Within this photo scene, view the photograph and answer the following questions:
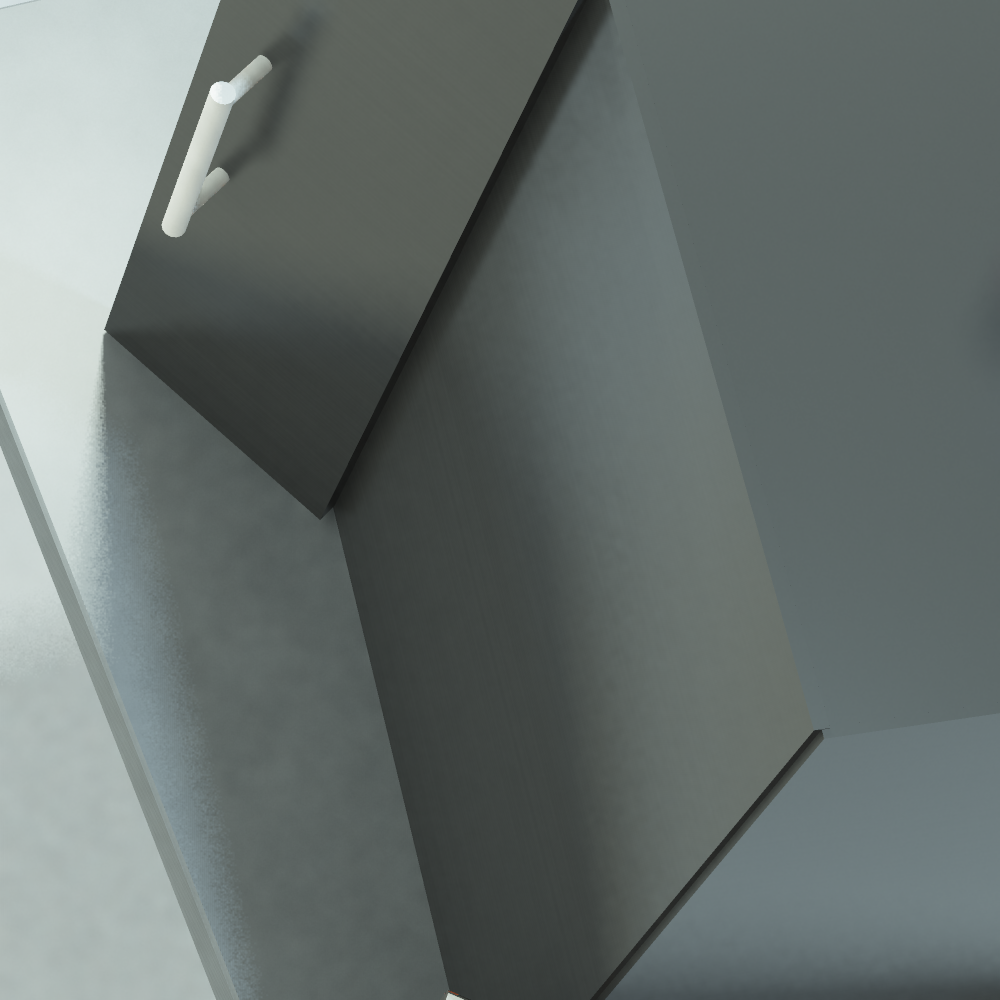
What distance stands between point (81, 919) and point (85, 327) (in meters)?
0.768

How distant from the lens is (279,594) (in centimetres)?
201.4

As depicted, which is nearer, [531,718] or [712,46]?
[712,46]

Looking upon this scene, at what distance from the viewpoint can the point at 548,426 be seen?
172.7 cm

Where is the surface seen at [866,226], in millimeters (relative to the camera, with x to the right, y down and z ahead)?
(137, -102, 1590)

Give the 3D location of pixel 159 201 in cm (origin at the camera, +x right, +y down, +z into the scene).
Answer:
(-15.4, -13.5, 192.7)

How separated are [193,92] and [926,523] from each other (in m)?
0.455

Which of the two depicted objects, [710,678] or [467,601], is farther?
[467,601]

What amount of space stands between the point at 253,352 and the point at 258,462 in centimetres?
8.6

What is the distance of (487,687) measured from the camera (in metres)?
1.844

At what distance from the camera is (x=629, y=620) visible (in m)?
1.663

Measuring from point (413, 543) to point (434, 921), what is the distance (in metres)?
0.179

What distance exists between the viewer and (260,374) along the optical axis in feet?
6.475

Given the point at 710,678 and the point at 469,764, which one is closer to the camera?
the point at 710,678

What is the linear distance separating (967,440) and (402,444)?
1.374ft

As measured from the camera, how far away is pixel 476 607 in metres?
1.845

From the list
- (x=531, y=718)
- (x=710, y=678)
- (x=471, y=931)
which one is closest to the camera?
(x=710, y=678)

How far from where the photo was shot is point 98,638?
1.982 m

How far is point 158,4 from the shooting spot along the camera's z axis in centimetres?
213.4

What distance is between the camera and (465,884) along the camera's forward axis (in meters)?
1.908

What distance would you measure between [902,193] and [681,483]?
138 mm

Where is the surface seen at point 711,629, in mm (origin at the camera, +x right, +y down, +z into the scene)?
(78, 48, 1579)

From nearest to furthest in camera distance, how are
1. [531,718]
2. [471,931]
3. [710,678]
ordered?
[710,678]
[531,718]
[471,931]
